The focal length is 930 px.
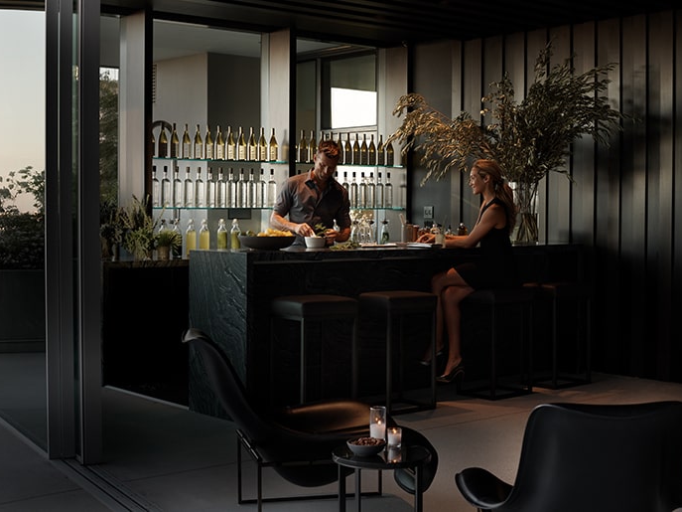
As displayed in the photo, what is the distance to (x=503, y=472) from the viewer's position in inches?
195

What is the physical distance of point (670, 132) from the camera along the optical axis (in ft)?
24.8

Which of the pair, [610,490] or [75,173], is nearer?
[610,490]

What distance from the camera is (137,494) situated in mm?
4531

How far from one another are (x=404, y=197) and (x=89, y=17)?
5.02 m

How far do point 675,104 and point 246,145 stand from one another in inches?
147

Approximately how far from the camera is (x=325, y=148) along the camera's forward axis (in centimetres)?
715

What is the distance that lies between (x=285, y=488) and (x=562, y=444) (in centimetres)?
218

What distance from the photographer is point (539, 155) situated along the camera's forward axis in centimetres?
783

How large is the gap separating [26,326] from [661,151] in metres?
5.12

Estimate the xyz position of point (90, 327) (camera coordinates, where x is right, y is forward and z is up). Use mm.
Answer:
(-1362, 5108, -389)

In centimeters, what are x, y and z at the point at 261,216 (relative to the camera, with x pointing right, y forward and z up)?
(-74, 873, 37)

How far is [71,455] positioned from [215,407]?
1.22 meters

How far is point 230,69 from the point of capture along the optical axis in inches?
353

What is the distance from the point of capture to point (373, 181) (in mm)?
9473

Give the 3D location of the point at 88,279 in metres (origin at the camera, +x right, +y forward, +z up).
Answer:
(-1.37, 5.08, -0.13)

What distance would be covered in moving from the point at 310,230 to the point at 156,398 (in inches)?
67.9

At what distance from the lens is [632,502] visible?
2.80 metres

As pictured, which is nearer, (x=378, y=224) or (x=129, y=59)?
(x=129, y=59)

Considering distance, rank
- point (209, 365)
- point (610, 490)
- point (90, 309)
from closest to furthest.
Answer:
point (610, 490) → point (209, 365) → point (90, 309)

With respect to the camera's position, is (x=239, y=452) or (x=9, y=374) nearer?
(x=239, y=452)

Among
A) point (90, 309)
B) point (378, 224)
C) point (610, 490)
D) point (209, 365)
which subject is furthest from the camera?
point (378, 224)

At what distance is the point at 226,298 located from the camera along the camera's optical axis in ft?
20.2
